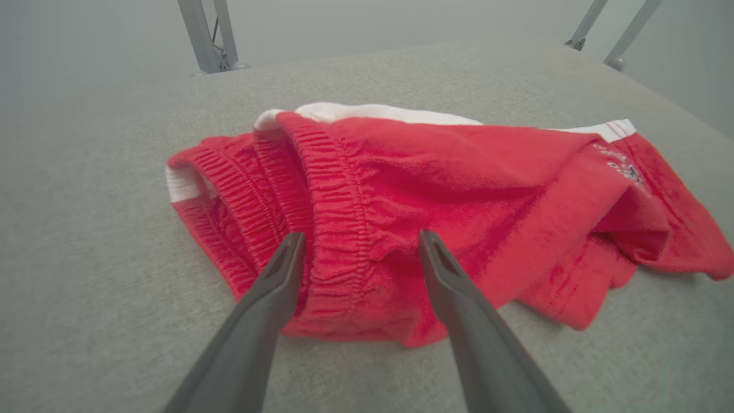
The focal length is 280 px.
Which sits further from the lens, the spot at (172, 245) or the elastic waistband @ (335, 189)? spot at (172, 245)
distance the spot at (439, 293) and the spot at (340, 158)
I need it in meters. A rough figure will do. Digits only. 0.06
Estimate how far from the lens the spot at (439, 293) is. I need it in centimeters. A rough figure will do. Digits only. 8
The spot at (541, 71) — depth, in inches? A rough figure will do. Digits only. 14
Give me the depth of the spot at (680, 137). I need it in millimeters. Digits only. 298
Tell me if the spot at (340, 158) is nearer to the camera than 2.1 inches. no
